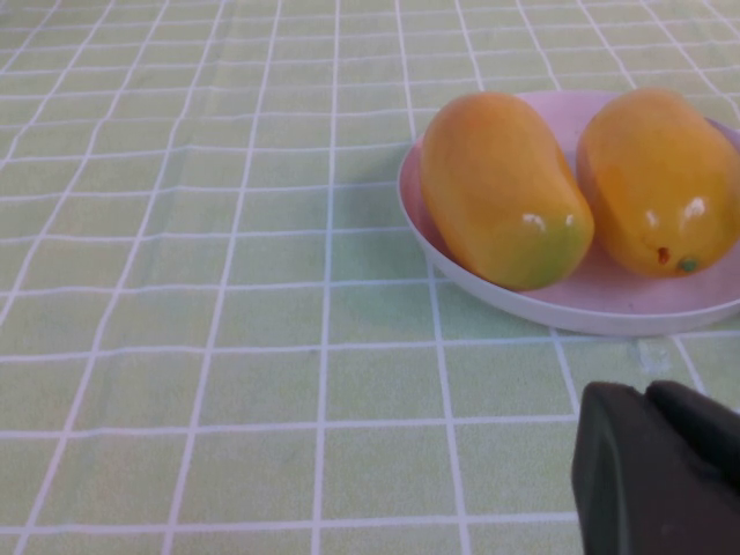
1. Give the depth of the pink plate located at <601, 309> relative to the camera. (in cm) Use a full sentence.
Measured from the camera, the pink plate located at <601, 309> is 29.7 cm away.
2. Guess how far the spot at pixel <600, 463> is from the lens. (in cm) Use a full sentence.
The spot at pixel <600, 463> appears at a camera distance of 9.8 cm.
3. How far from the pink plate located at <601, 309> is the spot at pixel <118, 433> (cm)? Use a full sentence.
A string stretched from the spot at pixel <118, 433> to the pink plate located at <601, 309> would measure 20.1 cm.
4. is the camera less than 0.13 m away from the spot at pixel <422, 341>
no
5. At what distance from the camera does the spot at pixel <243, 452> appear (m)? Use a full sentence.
From the lens, the spot at pixel <243, 452> is about 0.255 m away.
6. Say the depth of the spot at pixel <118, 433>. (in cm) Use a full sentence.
The spot at pixel <118, 433> sits 26.5 cm from the camera.
